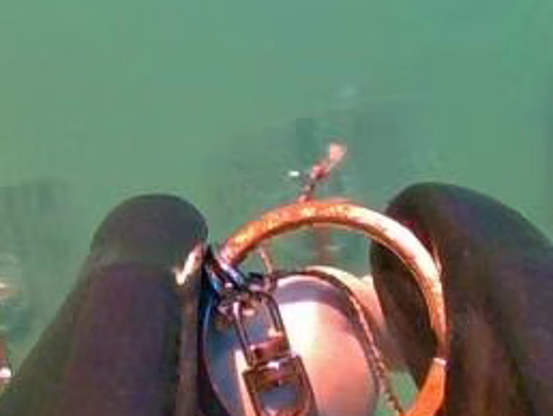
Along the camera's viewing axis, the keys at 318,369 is ninety millimetres out.
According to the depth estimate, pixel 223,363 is ninety millimetres from the camera.
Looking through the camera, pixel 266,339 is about ninety millimetres away.
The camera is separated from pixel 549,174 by two hundred thirty-six millimetres.
